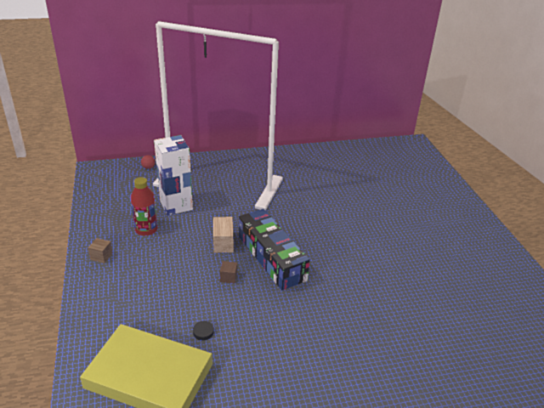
- How distant is the surface at x=150, y=171 from the surface at x=507, y=222 in feet? Use a full sentence.
- From the surface at x=507, y=222 to the surface at x=150, y=171 it is 6.8 feet.
- Identify the one closer to the camera: the box at pixel x=173, y=174 or the cap at pixel x=203, y=331. Use a full sentence.
- In the comparison between the box at pixel x=173, y=174 and the cap at pixel x=203, y=331, the closer to the camera is the cap.
- Which lies at a shorter distance from the camera: the cube at pixel x=229, y=272 or the surface at x=150, y=171? Use a full sentence.
- Between the surface at x=150, y=171 and the cube at pixel x=229, y=272, the nearer to the camera turns out to be the cube at pixel x=229, y=272.
